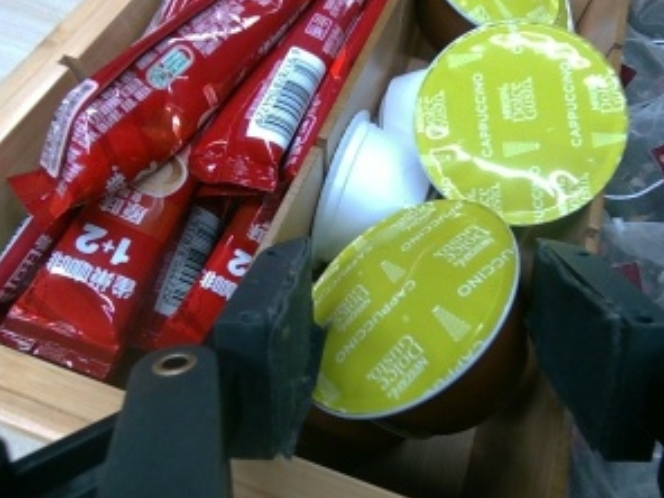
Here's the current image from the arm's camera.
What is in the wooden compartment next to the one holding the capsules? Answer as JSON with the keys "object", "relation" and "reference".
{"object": "red sachets", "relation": "in", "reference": "wooden compartment next to the capsules"}

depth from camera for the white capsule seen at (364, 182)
140 millimeters

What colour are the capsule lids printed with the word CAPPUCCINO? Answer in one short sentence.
The lids are yellow-green.

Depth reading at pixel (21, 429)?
92 millimeters

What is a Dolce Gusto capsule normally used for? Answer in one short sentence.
It is used in a capsule machine to make a drink such as coffee.

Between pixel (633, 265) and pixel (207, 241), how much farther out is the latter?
30 millimeters

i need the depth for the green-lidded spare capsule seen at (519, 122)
119 millimeters

